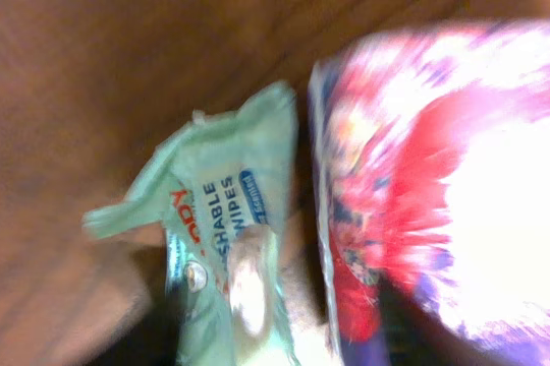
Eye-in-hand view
Operator: Please estimate how far the green packet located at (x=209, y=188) lies ahead of the gripper tips along its pointing axis.
Robot: ~0.049 m
Operator: vertical gripper-frame offset to the green packet?
Robot: 0.013 m up
Operator: which way to nudge the arm for the green packet, left or right
Robot: Left
